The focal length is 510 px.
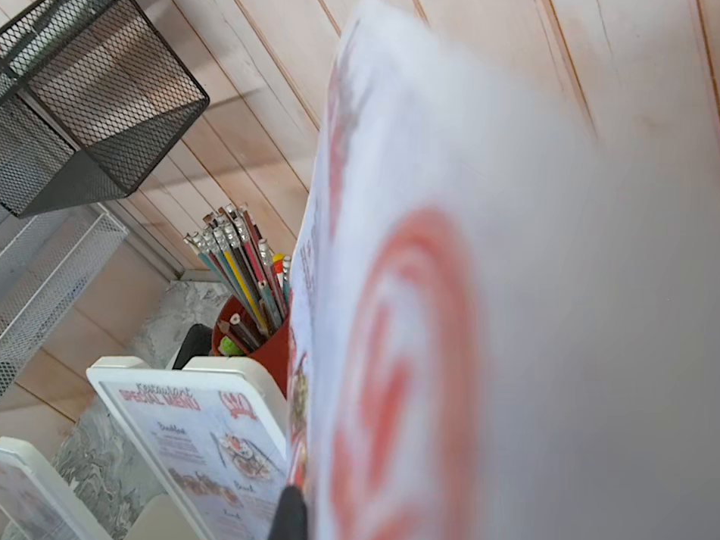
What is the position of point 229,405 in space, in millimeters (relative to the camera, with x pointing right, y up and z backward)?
(-68, -63, -258)

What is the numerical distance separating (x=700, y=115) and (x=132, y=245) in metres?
0.766

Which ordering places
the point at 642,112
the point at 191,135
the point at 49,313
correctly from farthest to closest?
the point at 49,313
the point at 191,135
the point at 642,112

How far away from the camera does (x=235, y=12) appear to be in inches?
15.50

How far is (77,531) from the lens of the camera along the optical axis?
0.334 meters

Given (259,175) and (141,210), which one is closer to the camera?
(259,175)

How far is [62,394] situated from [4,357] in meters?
0.153

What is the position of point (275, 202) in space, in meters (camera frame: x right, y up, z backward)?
(-0.103, 0.076, -0.588)

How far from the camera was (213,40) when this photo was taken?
1.414 ft

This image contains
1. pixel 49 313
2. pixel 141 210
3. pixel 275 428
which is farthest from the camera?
pixel 141 210

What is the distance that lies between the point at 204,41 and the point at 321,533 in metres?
0.445

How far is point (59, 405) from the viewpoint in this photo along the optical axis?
0.749m

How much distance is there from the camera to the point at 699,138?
324mm

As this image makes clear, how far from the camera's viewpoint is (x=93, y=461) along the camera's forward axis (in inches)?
26.12

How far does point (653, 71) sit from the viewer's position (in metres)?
0.304

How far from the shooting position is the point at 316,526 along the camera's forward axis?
0.083m

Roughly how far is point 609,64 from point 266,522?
32.9cm

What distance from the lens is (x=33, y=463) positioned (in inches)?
12.30

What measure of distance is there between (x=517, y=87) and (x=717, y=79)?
10.7 cm

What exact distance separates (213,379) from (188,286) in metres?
0.601

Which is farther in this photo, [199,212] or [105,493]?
[199,212]

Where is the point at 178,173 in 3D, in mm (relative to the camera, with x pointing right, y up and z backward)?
(-242, 118, -638)
